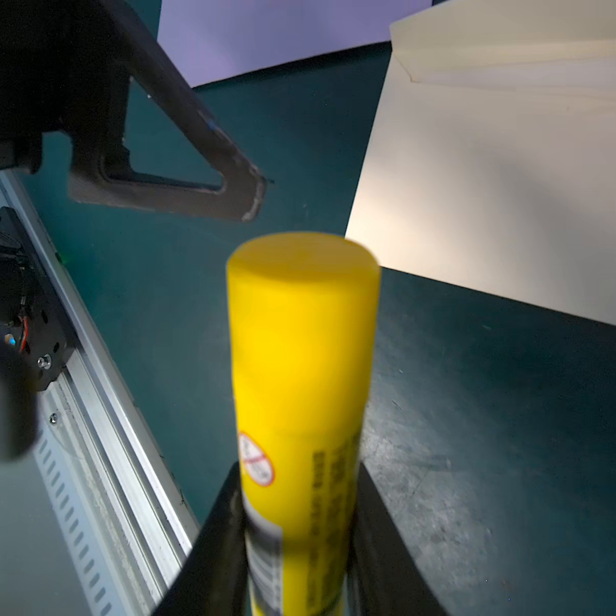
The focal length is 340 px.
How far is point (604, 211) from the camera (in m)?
0.15
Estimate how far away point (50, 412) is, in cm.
32.5
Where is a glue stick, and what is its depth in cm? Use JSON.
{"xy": [302, 278], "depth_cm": 5.4}
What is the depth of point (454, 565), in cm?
16.6
